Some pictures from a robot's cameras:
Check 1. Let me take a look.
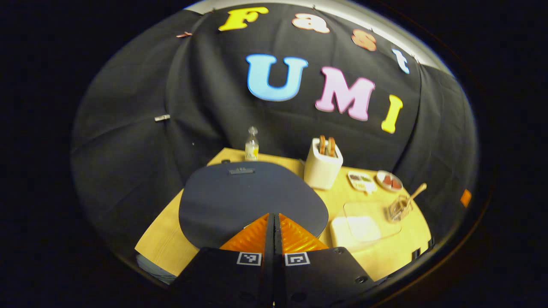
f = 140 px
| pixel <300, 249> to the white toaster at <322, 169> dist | 437 mm. |
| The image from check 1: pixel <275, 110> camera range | 695 mm. |
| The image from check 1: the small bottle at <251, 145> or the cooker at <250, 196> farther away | The small bottle. |
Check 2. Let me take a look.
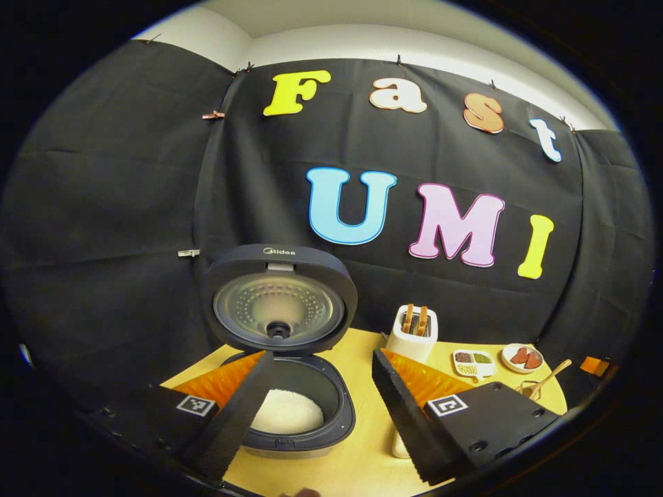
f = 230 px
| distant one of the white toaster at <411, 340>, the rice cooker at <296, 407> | The white toaster. |
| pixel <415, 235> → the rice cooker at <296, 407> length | 695 mm. |
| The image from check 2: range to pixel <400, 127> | 700 mm. |
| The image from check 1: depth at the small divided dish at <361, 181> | 593 mm. |
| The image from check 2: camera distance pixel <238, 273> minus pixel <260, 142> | -578 mm. |
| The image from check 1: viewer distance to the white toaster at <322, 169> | 483 mm. |
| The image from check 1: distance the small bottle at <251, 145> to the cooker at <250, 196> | 415 mm. |
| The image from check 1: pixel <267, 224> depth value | 115 mm. |
